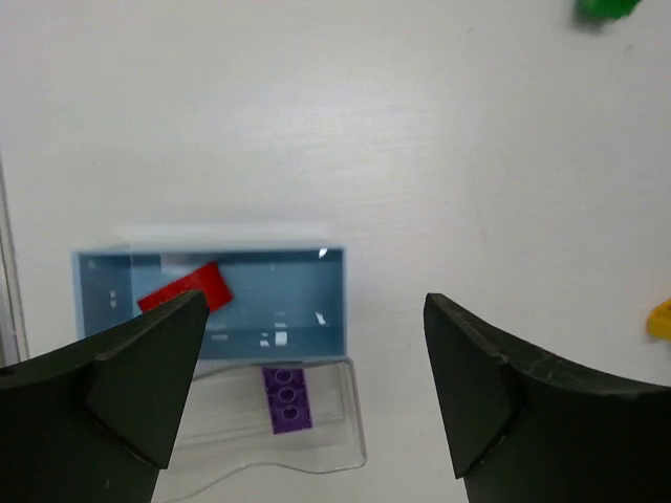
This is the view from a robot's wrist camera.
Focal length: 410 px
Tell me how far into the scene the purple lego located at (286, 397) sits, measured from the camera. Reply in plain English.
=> Around 31.3 cm.
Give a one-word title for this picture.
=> Tabletop
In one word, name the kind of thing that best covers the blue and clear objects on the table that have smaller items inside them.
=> Containers
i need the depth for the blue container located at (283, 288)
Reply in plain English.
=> It's roughly 32.5 cm from the lens.
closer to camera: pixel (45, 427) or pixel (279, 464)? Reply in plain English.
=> Pixel (45, 427) sits closer.
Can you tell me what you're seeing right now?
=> I see a pale tabletop between two dark gripper fingers, with a blue bin holding a red block, a clear container holding a purple block, and green and yellow objects at the right side.
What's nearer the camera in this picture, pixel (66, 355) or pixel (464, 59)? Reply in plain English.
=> Pixel (66, 355) is closer to the camera.
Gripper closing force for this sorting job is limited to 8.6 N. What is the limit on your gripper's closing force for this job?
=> My closing force is limited to 8.6 N.
